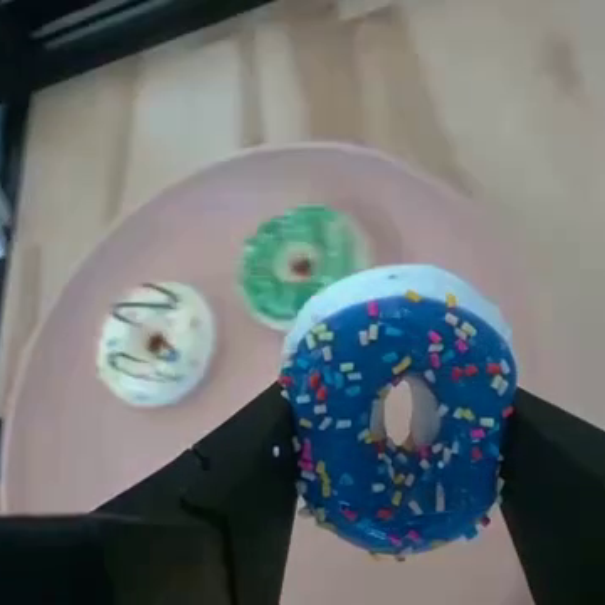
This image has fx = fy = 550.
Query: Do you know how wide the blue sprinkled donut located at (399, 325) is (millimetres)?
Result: 36 millimetres
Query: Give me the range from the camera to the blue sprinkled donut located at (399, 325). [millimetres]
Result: 86 millimetres
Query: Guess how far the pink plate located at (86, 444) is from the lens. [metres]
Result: 0.201 metres
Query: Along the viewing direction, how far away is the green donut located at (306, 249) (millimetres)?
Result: 196 millimetres
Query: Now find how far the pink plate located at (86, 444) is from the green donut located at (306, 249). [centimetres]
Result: 10.9 centimetres
